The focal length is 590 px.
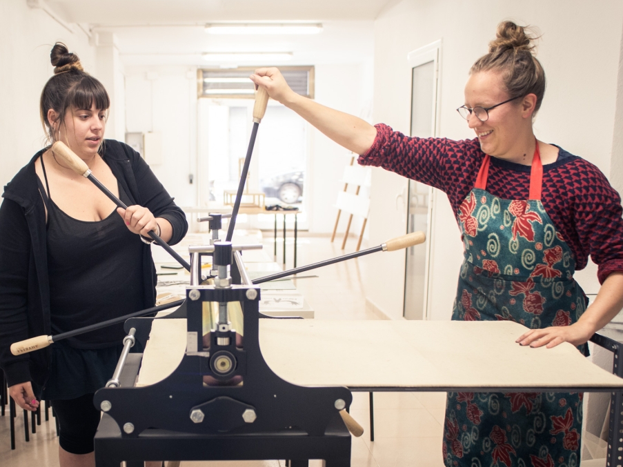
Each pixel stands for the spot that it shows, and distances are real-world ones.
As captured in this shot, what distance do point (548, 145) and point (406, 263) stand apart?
2805 mm

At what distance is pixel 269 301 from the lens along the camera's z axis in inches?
93.1

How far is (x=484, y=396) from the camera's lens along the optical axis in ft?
4.65

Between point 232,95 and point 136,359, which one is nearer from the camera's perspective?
point 136,359

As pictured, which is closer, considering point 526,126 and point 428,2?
point 526,126

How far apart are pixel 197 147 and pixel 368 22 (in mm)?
3836

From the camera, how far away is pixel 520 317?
56.1 inches

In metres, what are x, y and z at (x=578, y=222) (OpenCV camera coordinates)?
(0.59, -0.02, 1.32)

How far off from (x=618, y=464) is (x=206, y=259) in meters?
2.43

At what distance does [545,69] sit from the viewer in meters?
2.49

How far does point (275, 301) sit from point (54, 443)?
1.26 m

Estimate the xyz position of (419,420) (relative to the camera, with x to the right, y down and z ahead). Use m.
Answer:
(0.54, 0.93, 2.95)

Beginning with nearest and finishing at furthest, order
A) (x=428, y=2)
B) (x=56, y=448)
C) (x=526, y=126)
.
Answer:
(x=526, y=126), (x=56, y=448), (x=428, y=2)

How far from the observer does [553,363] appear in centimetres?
118

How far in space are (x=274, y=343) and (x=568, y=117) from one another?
5.63ft

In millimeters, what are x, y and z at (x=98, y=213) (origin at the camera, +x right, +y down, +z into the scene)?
(-586, -55, 1612)

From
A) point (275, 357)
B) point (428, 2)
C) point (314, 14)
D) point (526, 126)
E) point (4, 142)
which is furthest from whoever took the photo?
point (314, 14)

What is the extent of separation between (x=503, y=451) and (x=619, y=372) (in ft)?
1.23

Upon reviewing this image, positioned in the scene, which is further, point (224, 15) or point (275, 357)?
point (224, 15)

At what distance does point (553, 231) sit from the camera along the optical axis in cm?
134

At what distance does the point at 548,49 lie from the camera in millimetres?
2476

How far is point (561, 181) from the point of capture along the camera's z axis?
133cm

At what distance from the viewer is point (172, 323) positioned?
1.37 metres
